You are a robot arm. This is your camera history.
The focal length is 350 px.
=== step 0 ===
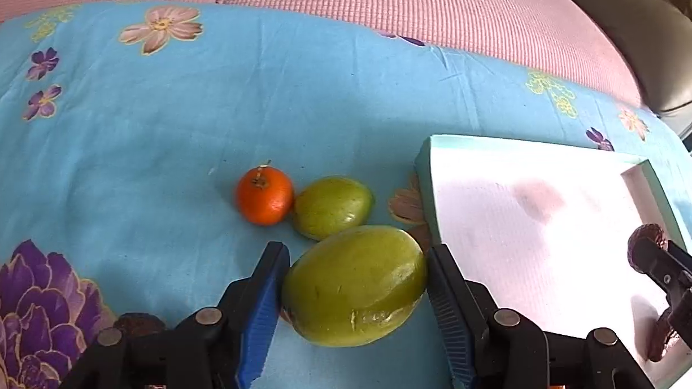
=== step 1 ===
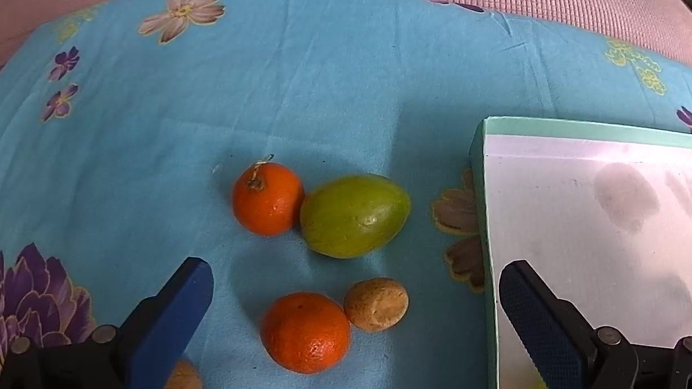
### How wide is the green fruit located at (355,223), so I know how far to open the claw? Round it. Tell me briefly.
I'd estimate 4cm.

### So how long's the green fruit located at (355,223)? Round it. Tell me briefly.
5cm or so.

